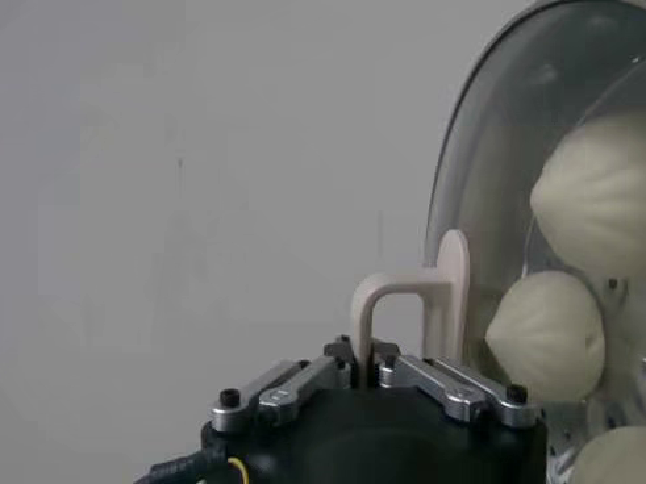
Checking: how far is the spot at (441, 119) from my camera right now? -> 45.8cm
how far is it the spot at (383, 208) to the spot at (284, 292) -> 13.8cm
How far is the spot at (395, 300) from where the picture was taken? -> 47.0cm
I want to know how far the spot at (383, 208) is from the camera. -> 46.5cm
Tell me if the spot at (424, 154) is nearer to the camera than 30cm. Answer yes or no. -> no
